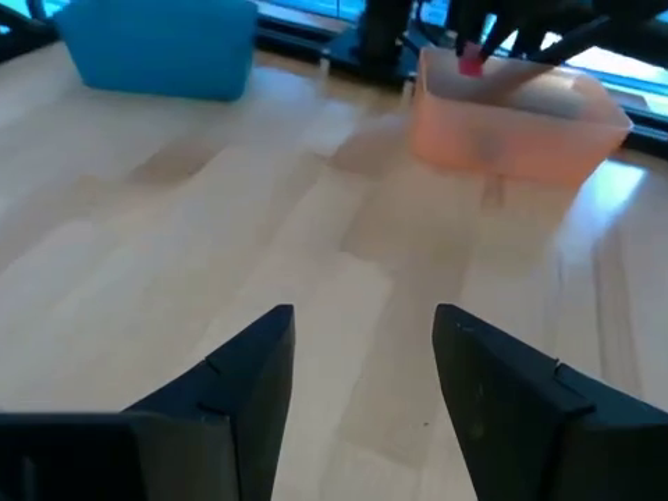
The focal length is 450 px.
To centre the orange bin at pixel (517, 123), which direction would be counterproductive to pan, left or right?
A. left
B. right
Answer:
A. left
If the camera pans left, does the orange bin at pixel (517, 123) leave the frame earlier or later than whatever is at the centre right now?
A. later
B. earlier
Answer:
B. earlier
